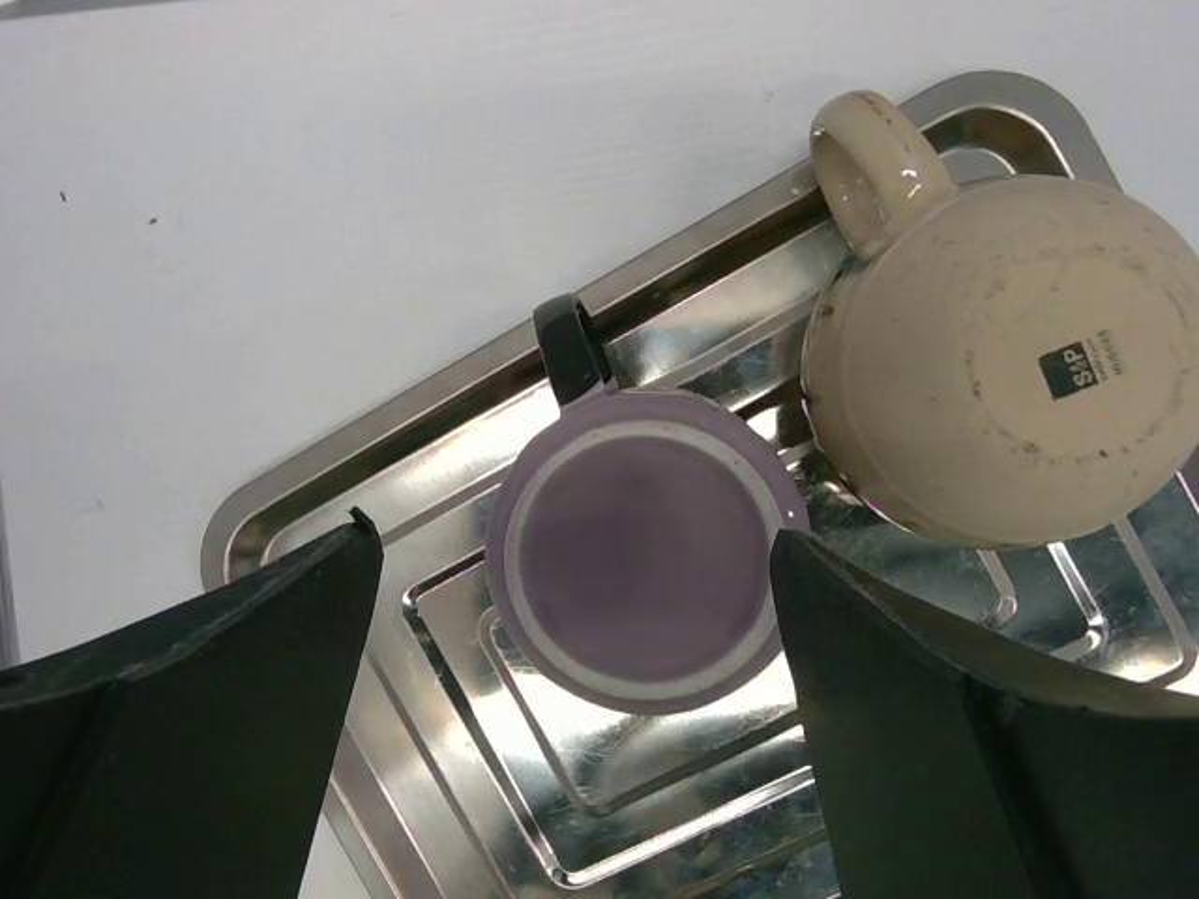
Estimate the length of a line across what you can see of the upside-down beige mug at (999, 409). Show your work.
True size ≈ 9.1 cm
Endpoints: (994, 548), (1008, 179)
Apparent size = √((1008 − 994)² + (548 − 179)²) = 369 px
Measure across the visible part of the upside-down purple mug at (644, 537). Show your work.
True size ≈ 8.0 cm
Endpoints: (607, 706), (678, 390)
Apparent size = √((678 − 607)² + (706 − 390)²) = 324 px
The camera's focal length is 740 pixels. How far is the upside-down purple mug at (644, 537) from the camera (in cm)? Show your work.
Depth = focal length × true size ÷ apparent size = 740 × 8.0 ÷ 324 = 18.3 cm
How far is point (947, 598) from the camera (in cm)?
25.7
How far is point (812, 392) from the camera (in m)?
0.21
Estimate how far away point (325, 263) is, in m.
0.27
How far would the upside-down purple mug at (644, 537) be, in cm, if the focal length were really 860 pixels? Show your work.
Depth = focal length × true size ÷ apparent size = 860 × 8.0 ÷ 324 = 21.2 cm
